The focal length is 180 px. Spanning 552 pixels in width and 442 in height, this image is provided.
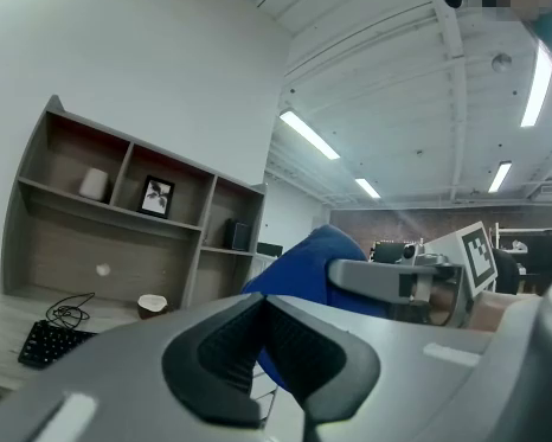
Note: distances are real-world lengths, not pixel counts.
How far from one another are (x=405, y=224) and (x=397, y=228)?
261mm

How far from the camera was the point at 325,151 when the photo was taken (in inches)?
98.33

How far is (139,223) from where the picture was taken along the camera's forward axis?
546mm

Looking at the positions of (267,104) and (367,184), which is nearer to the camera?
(267,104)

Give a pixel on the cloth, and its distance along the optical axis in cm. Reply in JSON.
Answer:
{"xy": [308, 263], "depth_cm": 15.9}

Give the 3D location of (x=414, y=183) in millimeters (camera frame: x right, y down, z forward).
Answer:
(3339, -861, 3683)

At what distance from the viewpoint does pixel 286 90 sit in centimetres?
199.7

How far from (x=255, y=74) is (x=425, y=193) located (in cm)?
516.4

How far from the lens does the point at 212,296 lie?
0.79 meters

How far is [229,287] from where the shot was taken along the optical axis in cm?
84.6

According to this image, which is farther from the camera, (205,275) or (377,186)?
(377,186)

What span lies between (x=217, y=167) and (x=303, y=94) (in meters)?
1.97

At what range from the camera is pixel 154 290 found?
60.1 cm

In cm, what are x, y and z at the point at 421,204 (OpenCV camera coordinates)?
(414.9, -41.2, 434.7)

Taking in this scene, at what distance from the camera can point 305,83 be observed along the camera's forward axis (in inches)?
72.33

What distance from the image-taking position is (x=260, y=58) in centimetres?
96.6

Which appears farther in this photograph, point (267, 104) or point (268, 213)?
point (268, 213)

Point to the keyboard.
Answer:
(51,344)

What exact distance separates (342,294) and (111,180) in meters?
0.75
